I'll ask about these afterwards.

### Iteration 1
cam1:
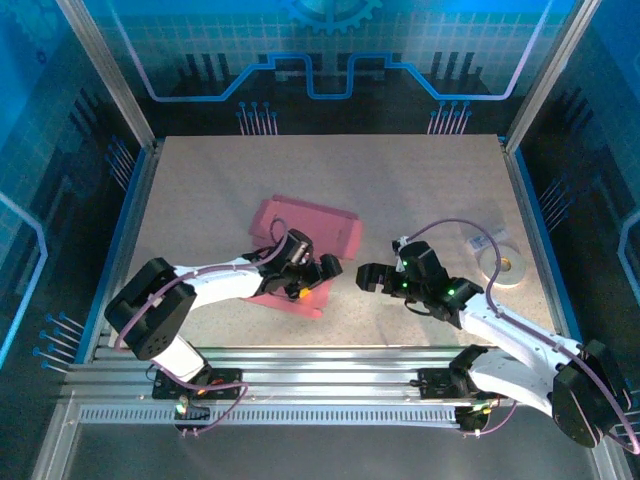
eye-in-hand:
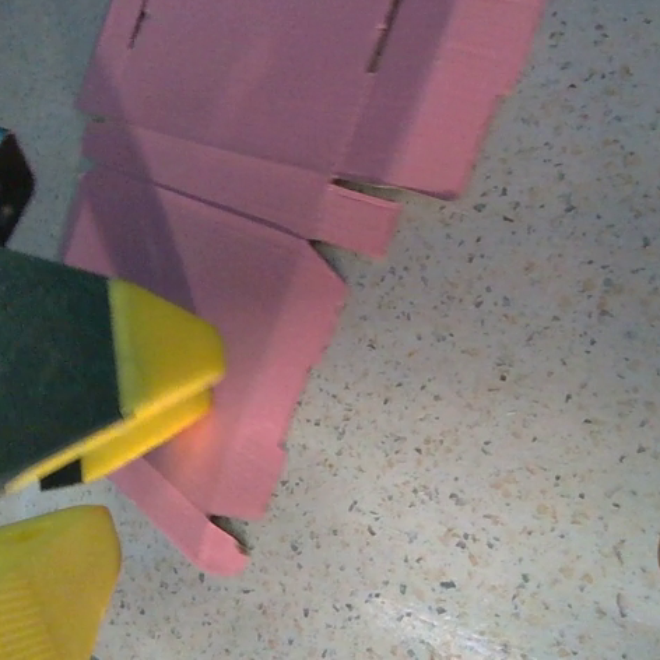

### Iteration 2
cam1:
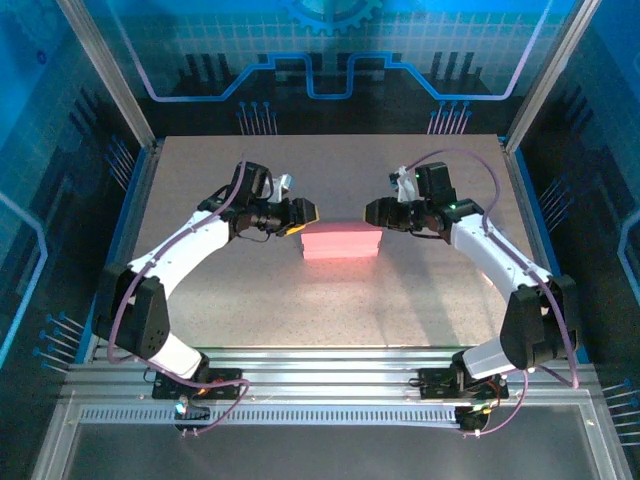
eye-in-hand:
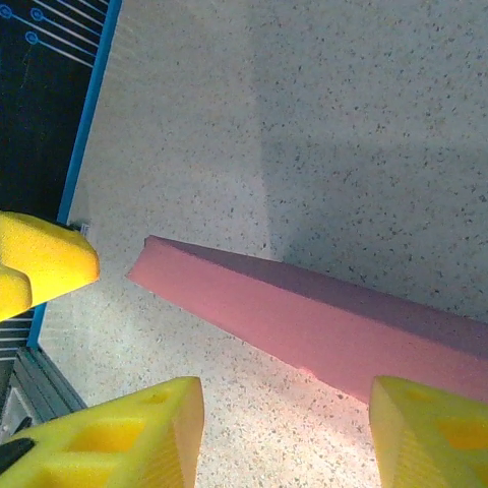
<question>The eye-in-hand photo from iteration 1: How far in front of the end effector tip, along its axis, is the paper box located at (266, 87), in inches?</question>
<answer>Roughly 8.7 in</answer>
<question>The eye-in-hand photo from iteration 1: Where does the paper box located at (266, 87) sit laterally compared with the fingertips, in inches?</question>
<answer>Left: 2.3 in</answer>
